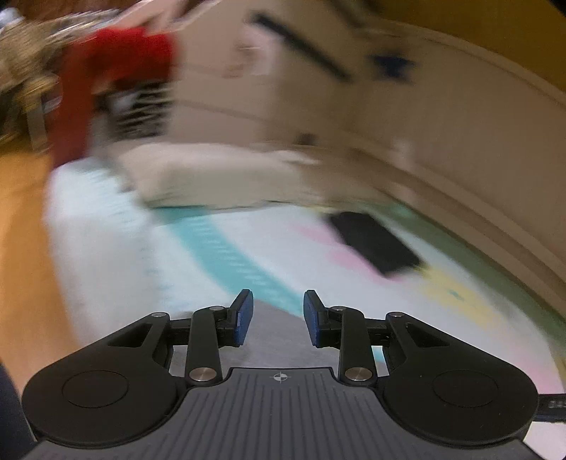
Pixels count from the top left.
From the camera, how far is the surface at (x=442, y=148)? (Unit: cm)
approximately 104.1 centimeters
Order the surface at (x=375, y=56) and the surface at (x=240, y=165) by distance to the camera: which is closest?
the surface at (x=240, y=165)
Let me know the depth of the surface at (x=336, y=118). (Unit: cm)
approximately 124.2 centimeters
